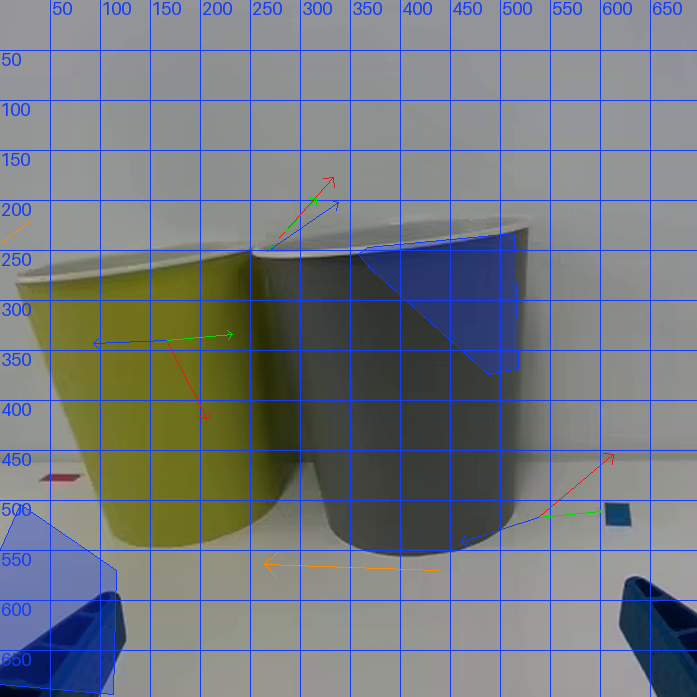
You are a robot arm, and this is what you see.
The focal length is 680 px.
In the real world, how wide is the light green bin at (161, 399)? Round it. ~17 cm
